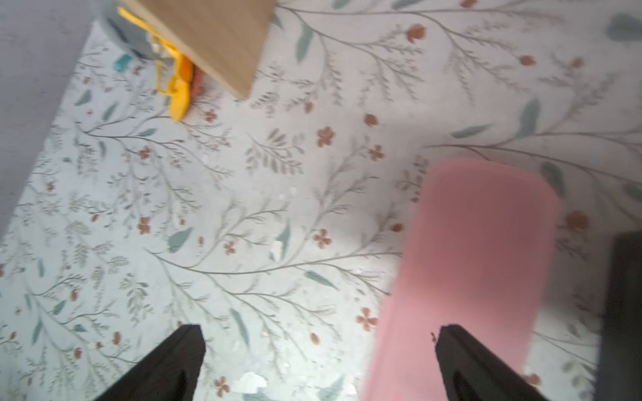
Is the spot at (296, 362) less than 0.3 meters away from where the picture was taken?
yes

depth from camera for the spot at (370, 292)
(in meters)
0.185

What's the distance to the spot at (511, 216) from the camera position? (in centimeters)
16.5

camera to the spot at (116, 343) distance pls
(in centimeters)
25.3

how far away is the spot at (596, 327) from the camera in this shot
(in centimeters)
14.5

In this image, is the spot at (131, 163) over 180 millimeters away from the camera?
yes

